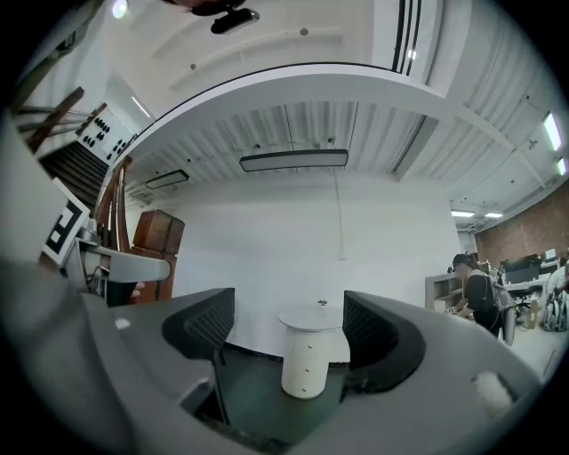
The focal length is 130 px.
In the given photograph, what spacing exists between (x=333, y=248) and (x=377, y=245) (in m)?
0.551

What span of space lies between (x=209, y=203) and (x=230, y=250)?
3.216 feet

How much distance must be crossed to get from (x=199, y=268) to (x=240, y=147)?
1806 millimetres

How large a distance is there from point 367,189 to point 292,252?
1377 millimetres

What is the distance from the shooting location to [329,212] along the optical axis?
5.518ft

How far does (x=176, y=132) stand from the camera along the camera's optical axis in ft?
3.353

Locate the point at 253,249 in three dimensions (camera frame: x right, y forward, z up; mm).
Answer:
(-434, 1678, -306)

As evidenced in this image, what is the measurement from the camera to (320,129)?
4.158 feet

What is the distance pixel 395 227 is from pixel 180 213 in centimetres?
352.7

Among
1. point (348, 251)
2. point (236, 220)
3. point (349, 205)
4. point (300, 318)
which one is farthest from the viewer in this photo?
point (236, 220)

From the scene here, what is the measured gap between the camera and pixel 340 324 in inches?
32.05

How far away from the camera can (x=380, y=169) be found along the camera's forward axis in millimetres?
1710

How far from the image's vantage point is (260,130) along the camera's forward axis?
1328 mm

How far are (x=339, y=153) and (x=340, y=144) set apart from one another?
1.341 ft

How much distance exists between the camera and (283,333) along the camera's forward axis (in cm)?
128.0

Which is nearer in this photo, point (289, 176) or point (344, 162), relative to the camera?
point (344, 162)

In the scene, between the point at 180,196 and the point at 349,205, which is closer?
the point at 349,205

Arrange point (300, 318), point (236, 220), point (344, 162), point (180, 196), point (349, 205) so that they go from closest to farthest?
point (300, 318) → point (344, 162) → point (349, 205) → point (236, 220) → point (180, 196)

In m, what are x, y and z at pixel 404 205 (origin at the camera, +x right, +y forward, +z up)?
(1.657, 1.536, 0.282)

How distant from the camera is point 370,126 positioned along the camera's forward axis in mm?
1119

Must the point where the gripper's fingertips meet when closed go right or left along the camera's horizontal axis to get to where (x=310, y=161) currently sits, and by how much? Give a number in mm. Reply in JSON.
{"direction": "right", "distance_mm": 250}

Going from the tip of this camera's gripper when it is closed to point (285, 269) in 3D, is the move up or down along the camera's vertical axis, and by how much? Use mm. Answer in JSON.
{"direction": "down", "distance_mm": 469}

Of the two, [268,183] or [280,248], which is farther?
[268,183]

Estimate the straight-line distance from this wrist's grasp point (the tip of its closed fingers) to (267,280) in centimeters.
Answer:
155.4

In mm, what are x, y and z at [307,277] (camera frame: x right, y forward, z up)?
(225, 1460, -597)

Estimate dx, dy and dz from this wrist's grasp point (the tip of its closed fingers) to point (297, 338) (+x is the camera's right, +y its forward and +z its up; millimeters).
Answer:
(82, 728, -801)

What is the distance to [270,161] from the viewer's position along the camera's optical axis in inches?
52.77
